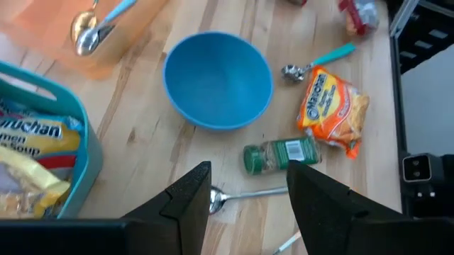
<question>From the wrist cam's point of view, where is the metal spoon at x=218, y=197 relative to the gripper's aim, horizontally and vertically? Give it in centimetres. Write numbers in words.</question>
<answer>Three centimetres to the left / fourteen centimetres down.</answer>
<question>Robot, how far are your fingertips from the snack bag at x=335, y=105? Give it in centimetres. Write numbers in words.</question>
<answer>Thirty-one centimetres.</answer>
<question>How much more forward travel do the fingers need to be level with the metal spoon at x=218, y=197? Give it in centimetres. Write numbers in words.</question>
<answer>Seventeen centimetres.</answer>
